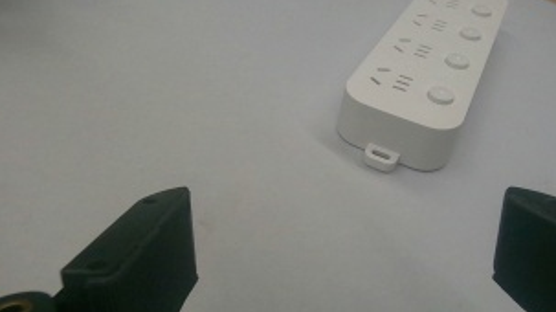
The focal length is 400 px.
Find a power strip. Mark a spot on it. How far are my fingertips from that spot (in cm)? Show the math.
Where the fingertips would meet: at (331, 206), depth ≈ 11.2 cm
Power strip: at (413, 83), depth ≈ 22.7 cm
Forward = object depth − fingertip depth = 22.7 − 11.2 = 11.5 cm
Right of the fingertips ≈ 5.6 cm
Down from the fingertips ≈ -6.3 cm
Total distance = √(forward² + right² + down²) = √(11.5² + 5.6² + (-6.3)²) = 14.3 cm
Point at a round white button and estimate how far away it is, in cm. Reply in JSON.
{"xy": [439, 94], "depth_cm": 21.9}
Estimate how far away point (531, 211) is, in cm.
8.5
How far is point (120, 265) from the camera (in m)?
0.07
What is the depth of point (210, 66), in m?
0.28
